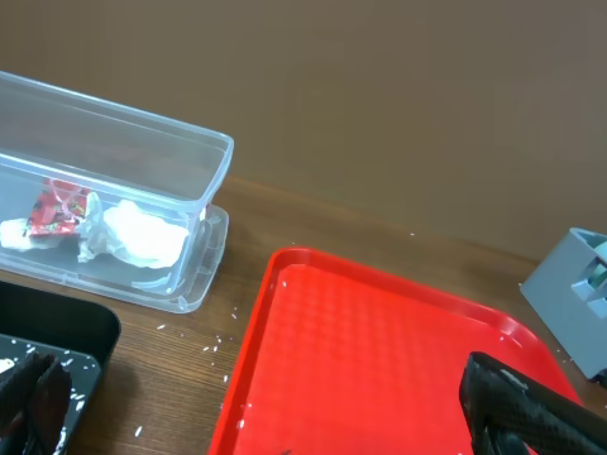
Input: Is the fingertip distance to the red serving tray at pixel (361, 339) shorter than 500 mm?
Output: yep
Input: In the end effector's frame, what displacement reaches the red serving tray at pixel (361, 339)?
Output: 88 mm to the right, 185 mm down, 224 mm forward
